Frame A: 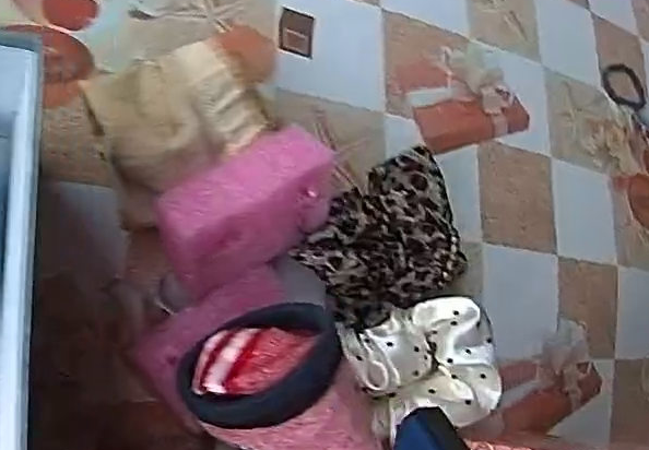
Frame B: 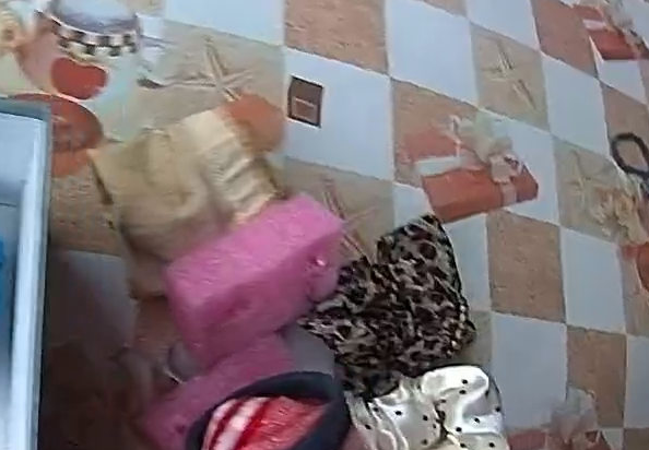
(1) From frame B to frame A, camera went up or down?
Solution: down
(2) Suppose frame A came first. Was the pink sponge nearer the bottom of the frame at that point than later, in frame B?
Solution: no
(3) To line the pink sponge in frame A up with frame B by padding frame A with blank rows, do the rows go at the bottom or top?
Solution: top
